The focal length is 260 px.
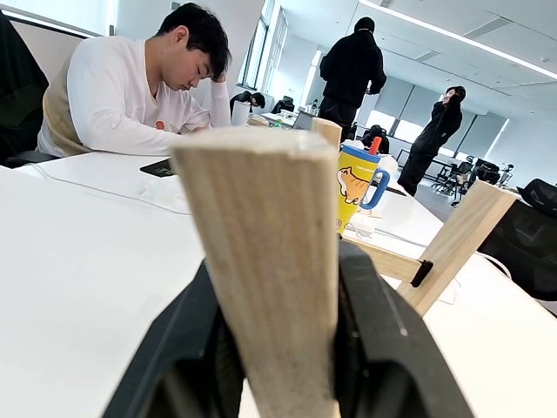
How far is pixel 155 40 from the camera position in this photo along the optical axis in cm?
85.1

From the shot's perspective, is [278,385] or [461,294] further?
[461,294]

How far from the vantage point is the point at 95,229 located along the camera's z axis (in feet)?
1.262

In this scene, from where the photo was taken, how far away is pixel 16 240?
1.059ft

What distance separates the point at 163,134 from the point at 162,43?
0.342 meters

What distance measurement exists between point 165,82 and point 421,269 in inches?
39.42

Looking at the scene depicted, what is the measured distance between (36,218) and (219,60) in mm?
769

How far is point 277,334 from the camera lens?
6.0 centimetres

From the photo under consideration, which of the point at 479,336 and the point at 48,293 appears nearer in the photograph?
the point at 48,293

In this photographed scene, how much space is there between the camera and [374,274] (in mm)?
66

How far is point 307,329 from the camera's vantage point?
0.059 metres

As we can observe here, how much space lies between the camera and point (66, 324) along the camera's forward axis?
9.88 inches

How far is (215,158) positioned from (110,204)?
0.498 metres

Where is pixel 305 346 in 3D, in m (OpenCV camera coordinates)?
(0.005, 0.027, 0.061)

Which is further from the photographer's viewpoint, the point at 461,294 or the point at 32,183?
the point at 461,294

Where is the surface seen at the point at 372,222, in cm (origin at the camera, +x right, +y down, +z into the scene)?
(25.0, -1.6, 74.2)

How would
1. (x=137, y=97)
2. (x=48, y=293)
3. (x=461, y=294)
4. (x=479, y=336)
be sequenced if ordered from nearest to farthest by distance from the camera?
(x=48, y=293), (x=479, y=336), (x=461, y=294), (x=137, y=97)

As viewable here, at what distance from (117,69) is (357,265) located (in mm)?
898

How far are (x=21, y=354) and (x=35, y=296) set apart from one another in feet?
0.235

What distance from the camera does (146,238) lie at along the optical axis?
0.402 meters

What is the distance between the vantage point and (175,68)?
0.864 m

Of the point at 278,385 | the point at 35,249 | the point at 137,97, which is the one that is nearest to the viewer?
the point at 278,385

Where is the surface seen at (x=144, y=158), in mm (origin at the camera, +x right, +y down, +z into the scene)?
(-368, -186, 698)
